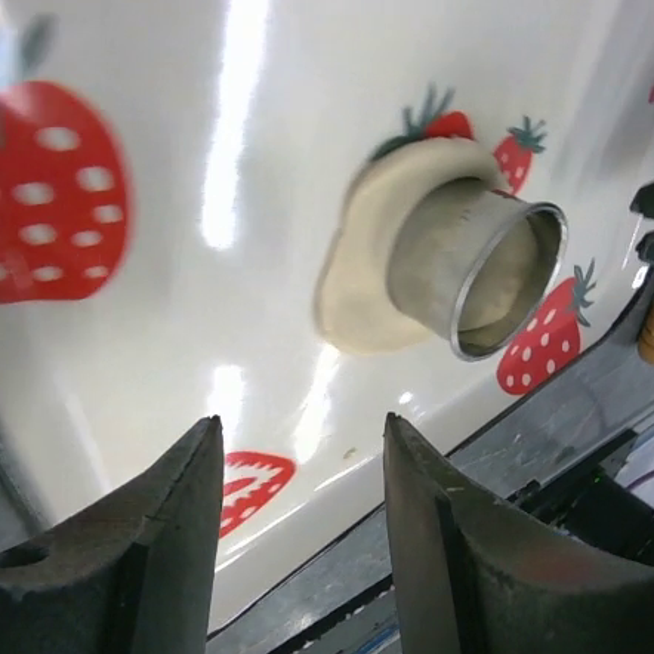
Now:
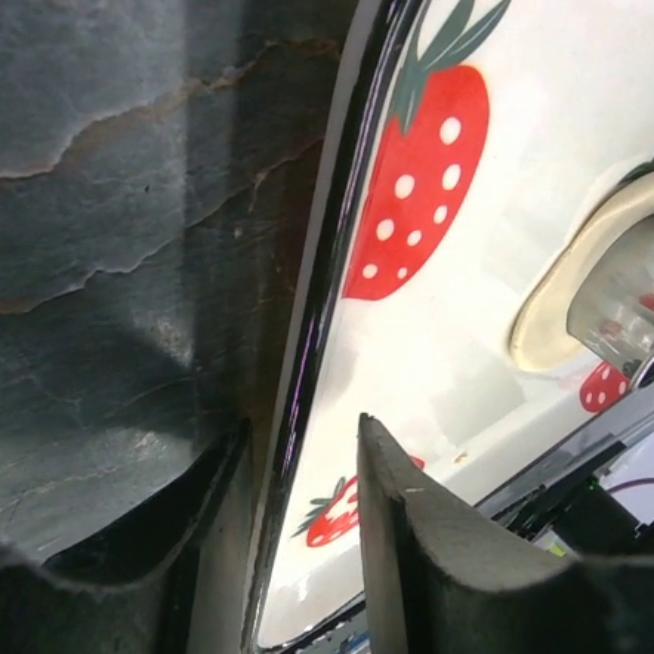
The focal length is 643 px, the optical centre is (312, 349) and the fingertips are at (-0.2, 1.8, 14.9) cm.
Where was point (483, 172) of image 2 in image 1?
[139, 169]
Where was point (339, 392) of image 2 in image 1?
[102, 395]
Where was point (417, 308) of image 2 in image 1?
[155, 302]
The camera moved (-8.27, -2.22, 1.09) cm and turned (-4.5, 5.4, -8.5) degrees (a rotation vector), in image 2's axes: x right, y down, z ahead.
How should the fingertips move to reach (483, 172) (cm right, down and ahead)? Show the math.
In image 1: (139, 169)
Lens distortion: small
Corrected for the turn = (139, 169) rotated by (4.5, -5.4, 8.5) degrees = (101, 77)
Parallax in x = 101 - 483 = -382 px
Pixels from centre = 101 - 312 = -211 px
Depth = (focal length * move right - pixels from centre * move ahead) / parallax = (643 * (-8.27) - (-211) * 1.09) / (-382) = (-5317.61 - (-229.99)) / (-382) = -5087.62 / (-382) = 13.3 cm
Right of the camera = (x - centre x) * depth / focal length = (483 - 312) * 13.3 / 643 = 3.5 cm
Down from the camera = (y - centre y) * depth / focal length = (172 - 349) * 13.3 / 643 = -3.7 cm
From the fingertips = (right, down, depth) - fingertips = (3.5, -3.7, 13.3) - (-0.2, 1.8, 14.9) = (3.7, -5.5, -1.6) cm
Between the fingers? no
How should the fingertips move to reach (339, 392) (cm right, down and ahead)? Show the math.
In image 1: (102, 395)
Lens distortion: small
Corrected for the turn = (102, 395) rotated by (4.5, -5.4, 8.5) degrees = (32, 308)
Parallax in x = 32 - 339 = -307 px
Pixels from centre = 32 - 312 = -280 px
Depth = (focal length * move right - pixels from centre * move ahead) / parallax = (643 * (-8.27) - (-280) * 1.09) / (-307) = (-5317.61 - (-305.2)) / (-307) = -5012.41 / (-307) = 16.3 cm
Right of the camera = (x - centre x) * depth / focal length = (339 - 312) * 16.3 / 643 = 0.7 cm
Down from the camera = (y - centre y) * depth / focal length = (392 - 349) * 16.3 / 643 = 1.1 cm
From the fingertips = (right, down, depth) - fingertips = (0.7, 1.1, 16.3) - (-0.2, 1.8, 14.9) = (0.9, -0.7, 1.4) cm
Between the fingers? maybe
